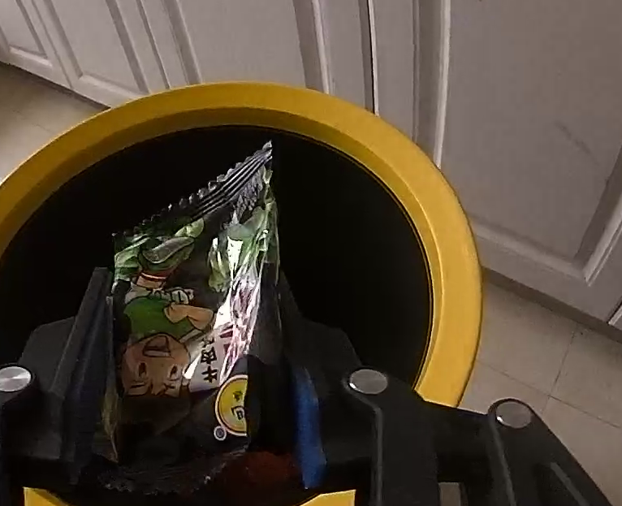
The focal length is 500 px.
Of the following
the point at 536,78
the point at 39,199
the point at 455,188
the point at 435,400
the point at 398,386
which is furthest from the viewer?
the point at 455,188

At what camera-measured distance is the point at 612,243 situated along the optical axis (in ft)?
1.69

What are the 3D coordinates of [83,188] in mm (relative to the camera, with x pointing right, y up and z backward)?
(-143, 39, -290)

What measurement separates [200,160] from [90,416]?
0.837 feet

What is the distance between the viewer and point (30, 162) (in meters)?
0.27

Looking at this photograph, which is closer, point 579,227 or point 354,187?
point 354,187

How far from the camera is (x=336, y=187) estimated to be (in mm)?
295

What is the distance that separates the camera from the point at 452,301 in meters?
0.21

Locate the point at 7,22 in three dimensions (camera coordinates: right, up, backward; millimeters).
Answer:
(-761, 580, -999)

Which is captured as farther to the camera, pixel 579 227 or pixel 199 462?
pixel 579 227

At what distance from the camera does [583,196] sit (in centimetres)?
49.9

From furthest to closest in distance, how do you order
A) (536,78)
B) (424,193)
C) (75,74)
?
(75,74) → (536,78) → (424,193)

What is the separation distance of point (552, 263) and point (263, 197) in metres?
0.58

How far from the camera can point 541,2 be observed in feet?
1.22

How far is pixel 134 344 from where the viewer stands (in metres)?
0.10

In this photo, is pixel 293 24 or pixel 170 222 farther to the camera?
pixel 293 24

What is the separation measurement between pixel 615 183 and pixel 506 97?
0.15 metres

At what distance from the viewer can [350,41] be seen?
532 mm

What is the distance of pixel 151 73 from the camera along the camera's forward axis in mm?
810

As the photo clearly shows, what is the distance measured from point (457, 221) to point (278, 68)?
0.48 meters

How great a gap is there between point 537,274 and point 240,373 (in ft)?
2.05

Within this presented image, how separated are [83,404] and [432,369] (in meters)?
0.15

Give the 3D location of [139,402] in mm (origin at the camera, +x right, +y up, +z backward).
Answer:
(-33, -32, -95)
